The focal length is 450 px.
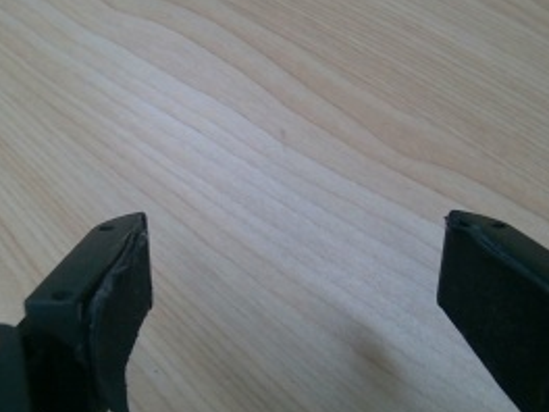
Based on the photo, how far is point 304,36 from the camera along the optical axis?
182mm

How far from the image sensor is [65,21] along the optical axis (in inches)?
7.14

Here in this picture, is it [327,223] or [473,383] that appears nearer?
[473,383]

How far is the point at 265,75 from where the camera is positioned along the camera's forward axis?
0.171 m

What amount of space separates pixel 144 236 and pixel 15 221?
0.242 feet

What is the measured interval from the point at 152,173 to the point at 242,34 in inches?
2.84

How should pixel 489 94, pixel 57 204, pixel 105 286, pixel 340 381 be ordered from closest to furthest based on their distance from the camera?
pixel 105 286
pixel 340 381
pixel 57 204
pixel 489 94

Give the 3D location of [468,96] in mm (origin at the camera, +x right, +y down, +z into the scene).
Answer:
(72, -40, 170)

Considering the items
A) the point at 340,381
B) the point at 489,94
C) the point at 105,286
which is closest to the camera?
the point at 105,286

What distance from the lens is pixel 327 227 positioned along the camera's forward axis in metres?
0.142

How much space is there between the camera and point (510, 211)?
5.80 inches

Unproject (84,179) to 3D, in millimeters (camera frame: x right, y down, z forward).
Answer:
(-63, -9, 146)

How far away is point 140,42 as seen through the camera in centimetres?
17.7

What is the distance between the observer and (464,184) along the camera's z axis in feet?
0.497

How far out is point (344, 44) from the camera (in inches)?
7.11

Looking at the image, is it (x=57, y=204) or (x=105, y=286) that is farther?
(x=57, y=204)

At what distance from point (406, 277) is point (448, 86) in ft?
0.262

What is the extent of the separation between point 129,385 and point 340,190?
8.5 cm

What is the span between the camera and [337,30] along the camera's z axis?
0.605 feet

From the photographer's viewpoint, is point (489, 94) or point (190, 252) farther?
point (489, 94)

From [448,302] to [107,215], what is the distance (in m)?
0.101

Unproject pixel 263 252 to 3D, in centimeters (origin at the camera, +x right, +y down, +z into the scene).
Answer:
(-0.4, 1.4, 13.7)

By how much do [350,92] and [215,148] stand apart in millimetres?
55
